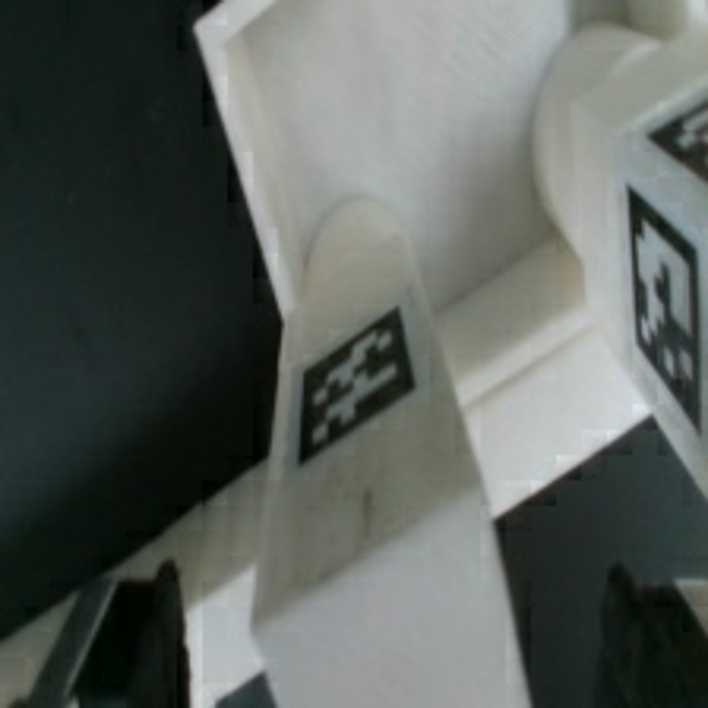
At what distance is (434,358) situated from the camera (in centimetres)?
8.3

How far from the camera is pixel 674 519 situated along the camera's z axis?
17.9 centimetres

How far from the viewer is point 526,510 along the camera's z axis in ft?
0.57

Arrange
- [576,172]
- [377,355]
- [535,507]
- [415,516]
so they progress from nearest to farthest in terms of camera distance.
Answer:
1. [415,516]
2. [377,355]
3. [576,172]
4. [535,507]

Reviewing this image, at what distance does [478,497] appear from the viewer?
0.06 meters

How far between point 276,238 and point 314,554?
0.201 feet

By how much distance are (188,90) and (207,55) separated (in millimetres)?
30

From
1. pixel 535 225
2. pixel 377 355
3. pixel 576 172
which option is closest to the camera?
pixel 377 355

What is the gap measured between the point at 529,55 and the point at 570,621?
119mm

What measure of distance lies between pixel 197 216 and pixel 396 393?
0.272 ft

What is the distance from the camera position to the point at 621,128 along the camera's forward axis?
9.8 cm

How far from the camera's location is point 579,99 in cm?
11.3

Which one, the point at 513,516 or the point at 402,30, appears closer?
the point at 402,30

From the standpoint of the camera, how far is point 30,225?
139mm

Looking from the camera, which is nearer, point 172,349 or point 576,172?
point 576,172

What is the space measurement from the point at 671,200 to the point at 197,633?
126 mm

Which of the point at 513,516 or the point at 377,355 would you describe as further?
the point at 513,516

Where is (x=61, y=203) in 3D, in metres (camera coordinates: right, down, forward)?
(-0.082, -0.022, 0.138)

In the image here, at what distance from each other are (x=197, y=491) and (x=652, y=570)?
0.16 meters

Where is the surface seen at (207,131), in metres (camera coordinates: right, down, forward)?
(-0.041, -0.033, 0.136)

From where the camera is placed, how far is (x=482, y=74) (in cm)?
13.7

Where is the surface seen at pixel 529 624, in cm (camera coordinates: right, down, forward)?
(6.4, 5.8, 18.7)

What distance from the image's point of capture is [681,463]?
173mm
